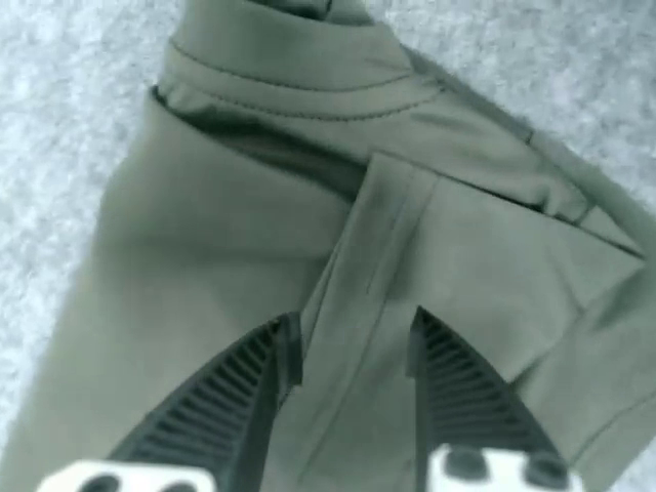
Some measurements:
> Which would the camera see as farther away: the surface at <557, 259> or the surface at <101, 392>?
surface at <101, 392>
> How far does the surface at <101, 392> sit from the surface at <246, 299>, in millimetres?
59
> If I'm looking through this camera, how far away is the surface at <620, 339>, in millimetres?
131
